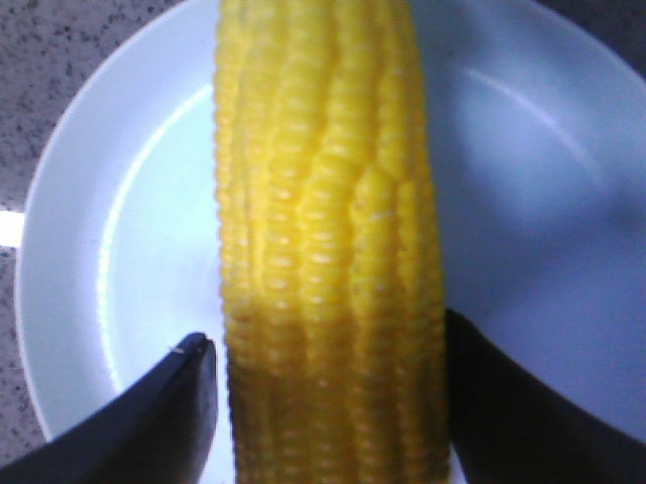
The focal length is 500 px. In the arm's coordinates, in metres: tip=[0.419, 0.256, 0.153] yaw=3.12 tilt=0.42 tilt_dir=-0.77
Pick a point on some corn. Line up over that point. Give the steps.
Corn: at (333, 296)
Spot straight below the gripper: (332, 366)
Offset right in the image ≈ 0.010 m
Offset up in the image ≈ 0.022 m
Image right, in the arm's axes = (cos(yaw), sin(yaw)) = (cos(3.12), sin(3.12)) = (-1.000, 0.022)
Image up, in the arm's axes = (-sin(yaw), cos(yaw)) = (-0.022, -1.000)
Move = offset right · image right + offset up · image up = 0.010 · (-1.000, 0.022) + 0.022 · (-0.022, -1.000) = (-0.010, -0.022) m
Target = tip + move = (0.419, 0.256) + (-0.010, -0.022) = (0.409, 0.234) m
Length of the move = √((-0.010)² + (-0.022)²) = 0.024 m
Already lined up (within 0.02 m)? 0.024 ≥ 0.02, so no
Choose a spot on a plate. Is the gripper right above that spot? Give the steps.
Plate: at (537, 111)
Spot straight below the gripper: (332, 366)
Offset right in the image ≈ 0.046 m
Offset up in the image ≈ 0.058 m
Image right, in the arm's axes = (cos(yaw), sin(yaw)) = (cos(3.12), sin(3.12)) = (-1.000, 0.022)
Image up, in the arm's axes = (-sin(yaw), cos(yaw)) = (-0.022, -1.000)
Move = offset right · image right + offset up · image up = 0.046 · (-1.000, 0.022) + 0.058 · (-0.022, -1.000) = (-0.047, -0.057) m
Target = tip + move = (0.419, 0.256) + (-0.047, -0.057) = (0.372, 0.199) m
Length of the move = √((-0.047)² + (-0.057)²) = 0.074 m
Lined up (within 0.02 m)? 0.074 ≥ 0.02, so no
